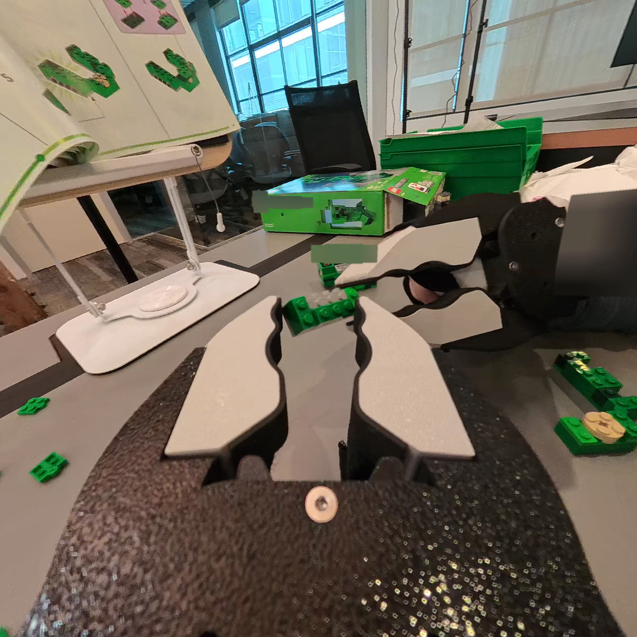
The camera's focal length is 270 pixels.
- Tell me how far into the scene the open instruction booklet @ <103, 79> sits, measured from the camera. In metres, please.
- 0.254 m
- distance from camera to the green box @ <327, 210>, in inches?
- 19.2 in
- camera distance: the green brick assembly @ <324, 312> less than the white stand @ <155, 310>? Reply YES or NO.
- YES
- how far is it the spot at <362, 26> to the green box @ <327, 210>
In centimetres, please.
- 445.4 cm
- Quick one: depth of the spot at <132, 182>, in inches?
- 11.1 in
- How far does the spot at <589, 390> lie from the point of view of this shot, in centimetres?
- 17.6 cm
